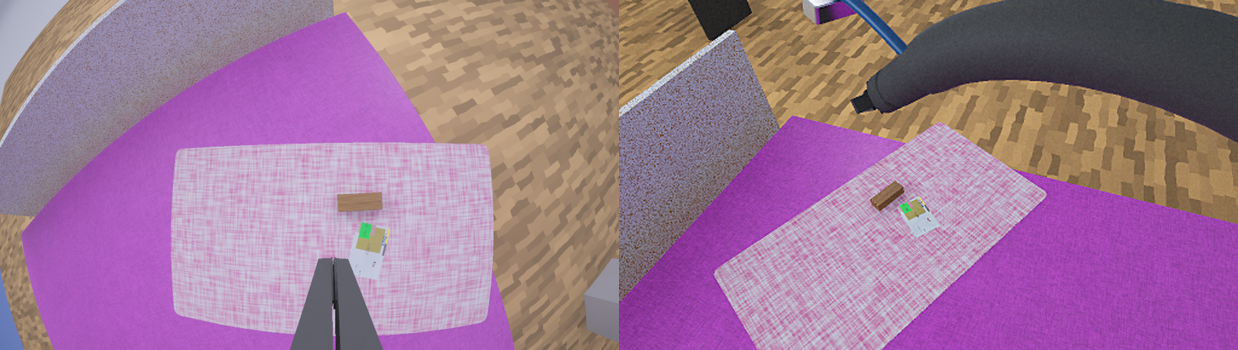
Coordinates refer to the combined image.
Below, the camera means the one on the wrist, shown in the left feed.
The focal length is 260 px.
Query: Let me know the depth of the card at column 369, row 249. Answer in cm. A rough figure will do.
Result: The depth is 39 centimetres.
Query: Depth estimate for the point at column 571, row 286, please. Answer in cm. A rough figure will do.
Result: I'd estimate 95 centimetres.
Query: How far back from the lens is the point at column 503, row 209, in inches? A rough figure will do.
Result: Looks like 44 inches.
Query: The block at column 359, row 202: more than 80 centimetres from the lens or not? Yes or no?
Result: No.
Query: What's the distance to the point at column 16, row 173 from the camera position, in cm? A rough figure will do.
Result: 40 centimetres.
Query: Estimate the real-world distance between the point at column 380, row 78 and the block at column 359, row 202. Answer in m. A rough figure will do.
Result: They're about 0.23 metres apart.
